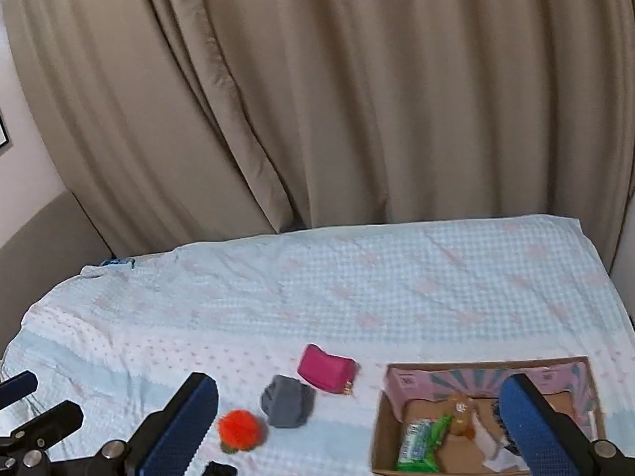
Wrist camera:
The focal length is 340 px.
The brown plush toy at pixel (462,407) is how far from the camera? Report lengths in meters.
Somewhere near 0.425 m.
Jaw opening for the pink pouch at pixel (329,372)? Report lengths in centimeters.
Something like 6.1 cm.
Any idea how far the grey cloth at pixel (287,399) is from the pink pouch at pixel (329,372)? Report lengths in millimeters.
About 82 mm, straight-line.
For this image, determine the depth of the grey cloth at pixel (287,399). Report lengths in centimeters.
Somewhere near 49.2 cm.
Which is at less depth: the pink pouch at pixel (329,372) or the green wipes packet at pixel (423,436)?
The green wipes packet, by the look of it.
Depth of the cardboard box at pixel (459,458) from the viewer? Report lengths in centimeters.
I'd estimate 40.0 cm.
